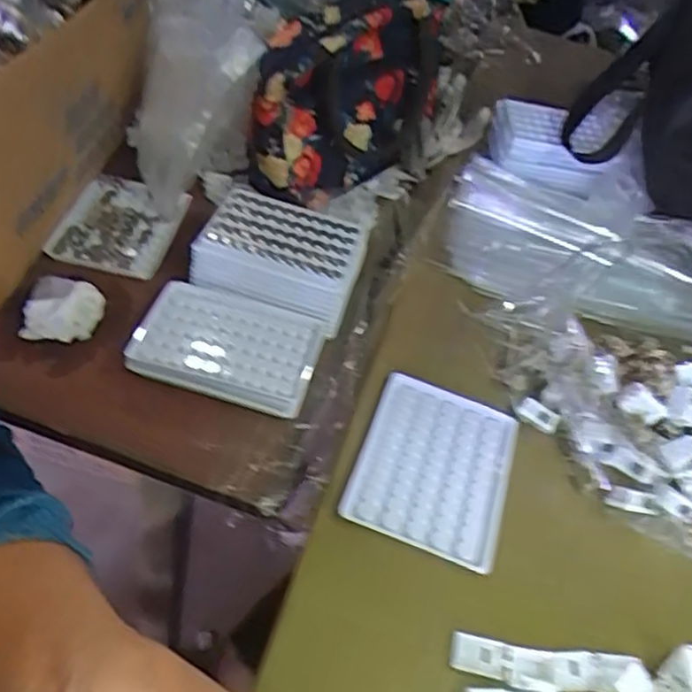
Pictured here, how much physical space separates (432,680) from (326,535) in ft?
0.317

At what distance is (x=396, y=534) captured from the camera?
0.419 meters

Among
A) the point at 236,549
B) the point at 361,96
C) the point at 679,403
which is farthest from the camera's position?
the point at 236,549

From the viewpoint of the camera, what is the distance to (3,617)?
28.9 centimetres

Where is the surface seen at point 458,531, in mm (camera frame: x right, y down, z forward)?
(69, 114, 431)

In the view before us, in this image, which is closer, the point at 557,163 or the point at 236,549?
the point at 557,163

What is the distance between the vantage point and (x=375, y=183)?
0.715m

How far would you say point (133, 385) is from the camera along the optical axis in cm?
51.4

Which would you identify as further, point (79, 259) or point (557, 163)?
point (557, 163)

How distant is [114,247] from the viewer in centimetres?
60.2

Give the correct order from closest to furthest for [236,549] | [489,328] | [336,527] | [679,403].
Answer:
[336,527], [679,403], [489,328], [236,549]

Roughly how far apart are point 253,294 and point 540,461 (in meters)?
0.254

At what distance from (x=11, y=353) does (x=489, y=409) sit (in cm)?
35.4

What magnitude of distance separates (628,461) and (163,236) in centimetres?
42.5

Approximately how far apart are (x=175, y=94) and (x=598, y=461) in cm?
46.8

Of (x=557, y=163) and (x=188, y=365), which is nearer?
(x=188, y=365)

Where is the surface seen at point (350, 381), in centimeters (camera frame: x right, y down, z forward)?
(0.4, 2.8, 54.8)

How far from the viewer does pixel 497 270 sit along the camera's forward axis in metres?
0.597

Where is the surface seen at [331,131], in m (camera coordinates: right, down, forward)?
(-0.014, -0.200, 0.654)

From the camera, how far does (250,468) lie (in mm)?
485

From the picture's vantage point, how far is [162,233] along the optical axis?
2.060 feet

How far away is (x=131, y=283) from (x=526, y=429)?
13.28 inches

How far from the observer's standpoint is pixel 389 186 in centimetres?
71.4
